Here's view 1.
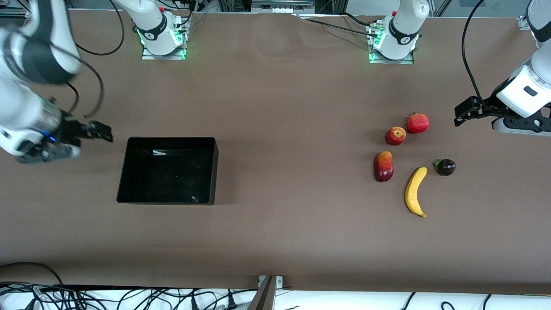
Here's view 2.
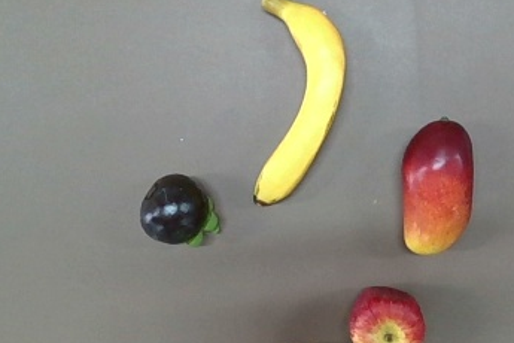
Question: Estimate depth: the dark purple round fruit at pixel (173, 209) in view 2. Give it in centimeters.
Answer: 49.6 centimetres

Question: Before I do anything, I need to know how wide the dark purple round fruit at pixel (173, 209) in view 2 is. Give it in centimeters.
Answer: 5.8 centimetres

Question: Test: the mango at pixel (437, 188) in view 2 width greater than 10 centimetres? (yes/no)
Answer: no

